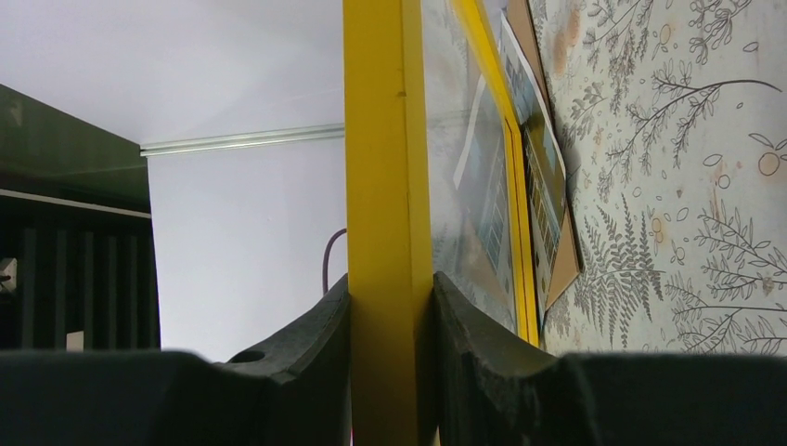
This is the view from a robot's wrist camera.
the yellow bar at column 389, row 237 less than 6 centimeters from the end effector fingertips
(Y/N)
Y.
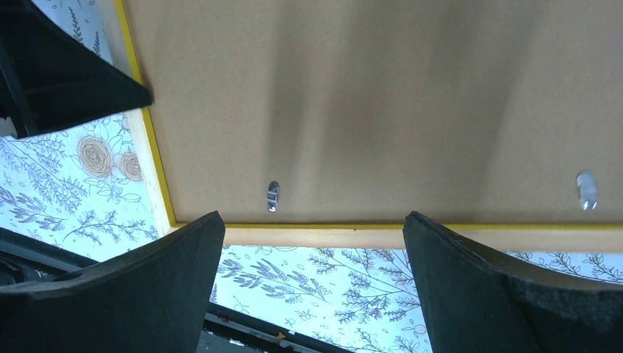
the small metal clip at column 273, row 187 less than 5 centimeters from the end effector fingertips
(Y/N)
N.
